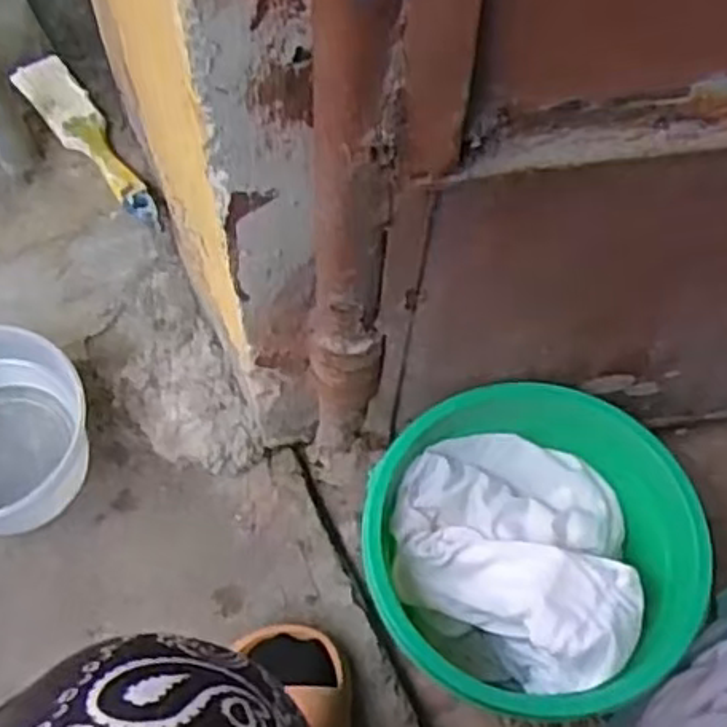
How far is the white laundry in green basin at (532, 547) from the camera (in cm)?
59.3
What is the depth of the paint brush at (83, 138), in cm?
68.9
